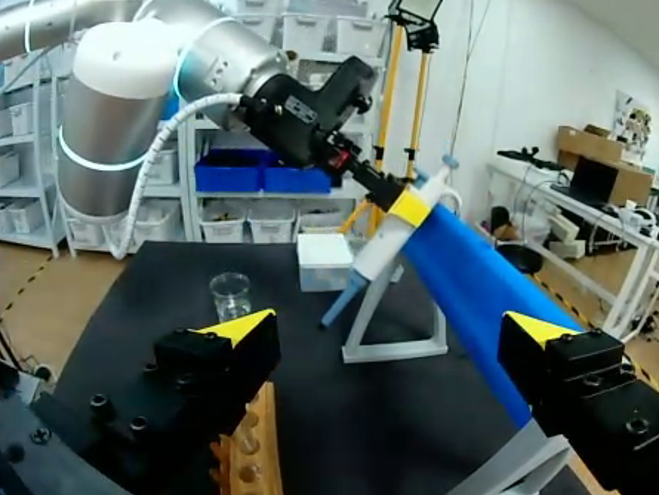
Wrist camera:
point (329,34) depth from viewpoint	5ft
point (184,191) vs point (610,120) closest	point (184,191)
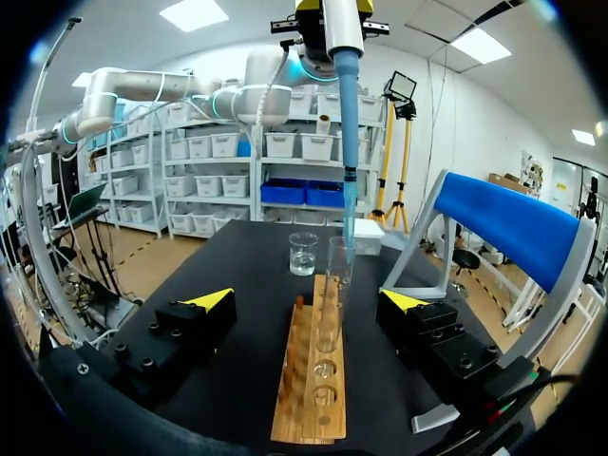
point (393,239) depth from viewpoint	2ft
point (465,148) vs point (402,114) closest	point (402,114)
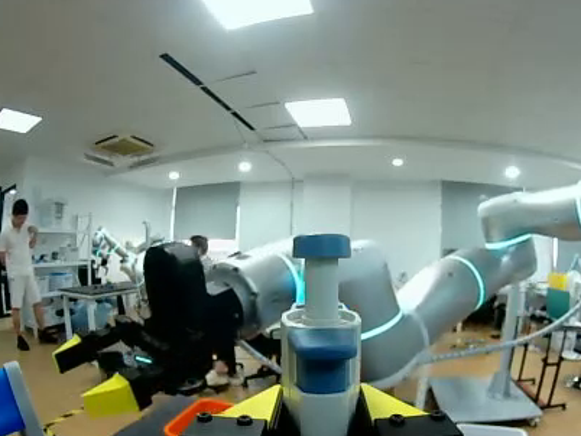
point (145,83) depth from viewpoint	8ft
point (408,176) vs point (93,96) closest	point (93,96)
